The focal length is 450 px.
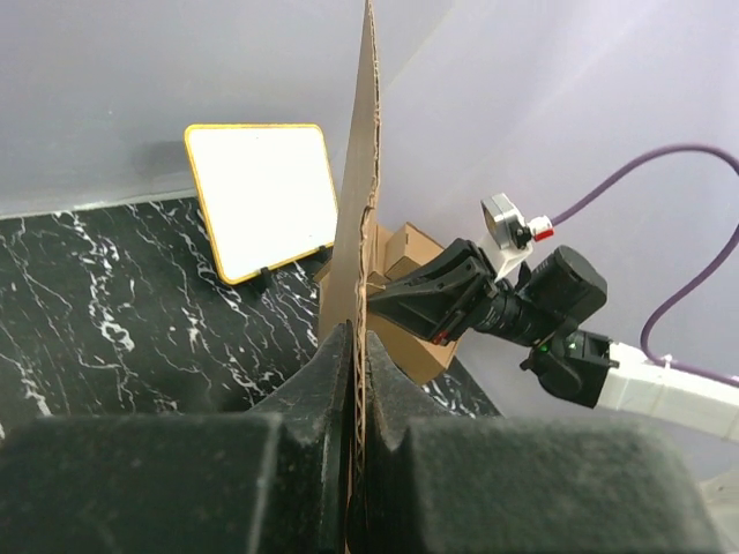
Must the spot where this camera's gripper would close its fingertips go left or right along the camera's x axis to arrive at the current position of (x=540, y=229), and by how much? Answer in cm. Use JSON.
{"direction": "right", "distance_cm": 16.6}

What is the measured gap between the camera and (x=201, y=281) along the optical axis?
0.62 metres

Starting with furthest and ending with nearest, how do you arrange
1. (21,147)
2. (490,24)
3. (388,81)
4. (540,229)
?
(388,81) > (490,24) > (21,147) > (540,229)

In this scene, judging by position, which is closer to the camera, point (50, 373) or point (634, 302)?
point (50, 373)

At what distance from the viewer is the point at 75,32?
42.9 cm

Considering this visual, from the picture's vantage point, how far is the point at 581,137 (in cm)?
72.1

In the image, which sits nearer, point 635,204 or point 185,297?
point 185,297

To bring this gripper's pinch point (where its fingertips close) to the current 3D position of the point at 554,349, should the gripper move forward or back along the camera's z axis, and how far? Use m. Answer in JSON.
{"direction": "forward", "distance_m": 0.310}

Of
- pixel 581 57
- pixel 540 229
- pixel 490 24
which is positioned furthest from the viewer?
pixel 490 24

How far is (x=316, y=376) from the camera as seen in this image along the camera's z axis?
0.10 metres

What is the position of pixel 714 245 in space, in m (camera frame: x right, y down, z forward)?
(0.516, -0.051, 0.652)

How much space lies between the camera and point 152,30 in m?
0.48

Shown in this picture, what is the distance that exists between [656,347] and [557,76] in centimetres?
46.9

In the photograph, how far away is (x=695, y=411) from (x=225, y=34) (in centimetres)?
66.4

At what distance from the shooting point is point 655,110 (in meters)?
0.65

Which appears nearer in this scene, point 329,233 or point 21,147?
point 21,147

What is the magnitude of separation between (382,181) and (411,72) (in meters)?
0.22

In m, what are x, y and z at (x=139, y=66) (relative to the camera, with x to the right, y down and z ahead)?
(-0.249, -0.240, 0.502)

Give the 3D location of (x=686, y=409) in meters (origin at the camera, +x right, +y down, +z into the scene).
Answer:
(0.320, 0.127, 0.439)

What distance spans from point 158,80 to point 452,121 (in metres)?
0.52

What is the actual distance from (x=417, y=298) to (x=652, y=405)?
262mm

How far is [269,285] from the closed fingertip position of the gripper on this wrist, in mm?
522

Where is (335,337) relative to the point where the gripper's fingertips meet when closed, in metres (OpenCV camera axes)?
(-0.006, -0.002, -0.018)

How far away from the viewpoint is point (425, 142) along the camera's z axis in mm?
879

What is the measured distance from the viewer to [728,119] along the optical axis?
0.61 metres

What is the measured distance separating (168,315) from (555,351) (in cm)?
44.7

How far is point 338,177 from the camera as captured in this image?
101.4cm
